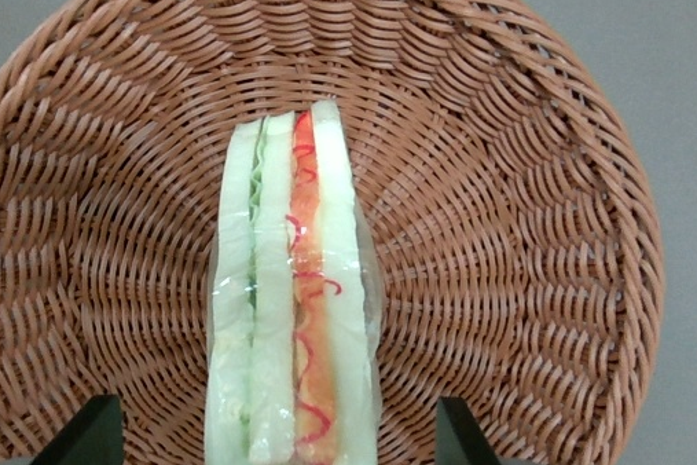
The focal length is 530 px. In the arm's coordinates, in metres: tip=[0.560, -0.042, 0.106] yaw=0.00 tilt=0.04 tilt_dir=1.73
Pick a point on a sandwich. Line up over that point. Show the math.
Sandwich: at (289, 325)
Where the gripper would land: (283, 405)
Gap right in the picture ≈ 0.002 m
Gap up in the picture ≈ 0.025 m
Picture right, in the arm's axes = (cos(yaw), sin(yaw)) = (cos(0.00), sin(0.00)) = (1.000, 0.000)
Picture up, in the arm's axes = (-sin(yaw), cos(yaw)) = (0.000, 1.000)
Move = gap right * picture right + gap up * picture up = 0.002 * (1.000, 0.000) + 0.025 * (0.000, 1.000) = (0.002, 0.025) m
New position = tip + move = (0.560, -0.042) + (0.002, 0.025) = (0.562, -0.017) m
Length of the move = sqrt(0.002^2 + 0.025^2) = 0.025 m
Lined up to begin with (within 0.02 m)? 0.025 >= 0.02, so no
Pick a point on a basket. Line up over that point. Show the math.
Basket: at (512, 242)
Where the gripper would land: (283, 405)
Gap right in the picture ≈ 0.101 m
Gap up in the picture ≈ 0.035 m
Picture right, in the arm's axes = (cos(yaw), sin(yaw)) = (cos(0.00), sin(0.00)) = (1.000, 0.000)
Picture up, in the arm's axes = (-sin(yaw), cos(yaw)) = (0.000, 1.000)
Move = gap right * picture right + gap up * picture up = 0.101 * (1.000, 0.000) + 0.035 * (0.000, 1.000) = (0.101, 0.035) m
New position = tip + move = (0.560, -0.042) + (0.101, 0.035) = (0.661, -0.007) m
Length of the move = sqrt(0.101^2 + 0.035^2) = 0.107 m
Lined up to begin with (within 0.02 m)? 0.107 >= 0.02, so no
